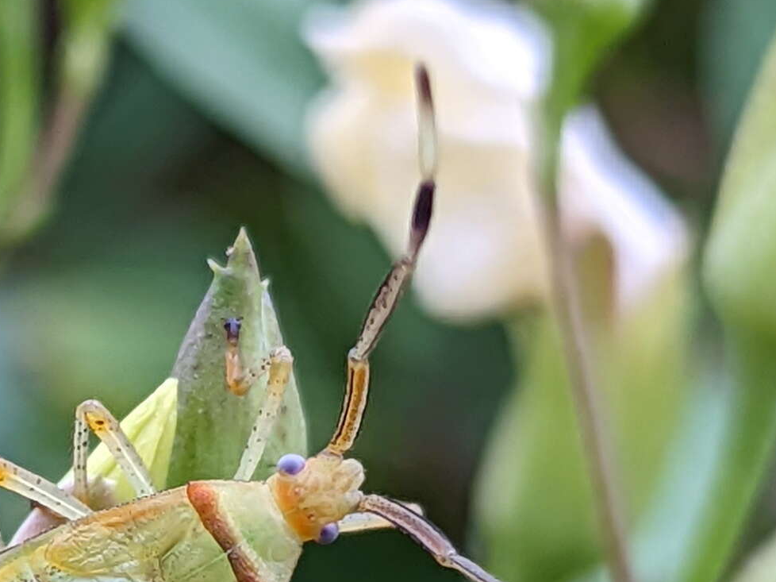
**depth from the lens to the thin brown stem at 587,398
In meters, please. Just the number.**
0.087

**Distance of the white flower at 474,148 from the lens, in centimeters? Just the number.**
9.9

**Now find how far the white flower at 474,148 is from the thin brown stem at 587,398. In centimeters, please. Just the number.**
1.4

